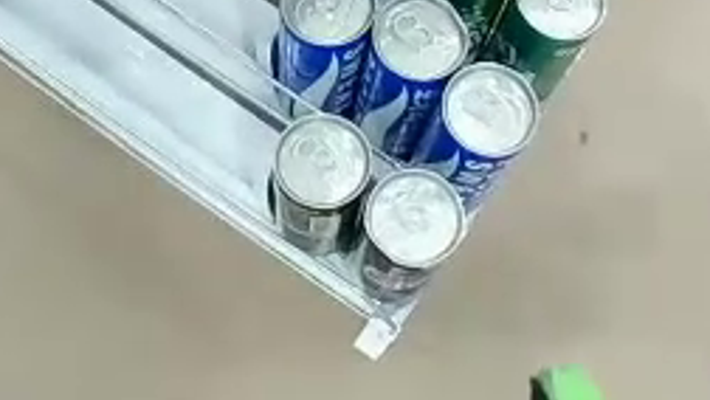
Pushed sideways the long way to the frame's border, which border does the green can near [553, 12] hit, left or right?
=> left
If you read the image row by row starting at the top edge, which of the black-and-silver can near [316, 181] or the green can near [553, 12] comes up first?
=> the green can
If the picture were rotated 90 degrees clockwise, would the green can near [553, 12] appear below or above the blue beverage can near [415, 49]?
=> below
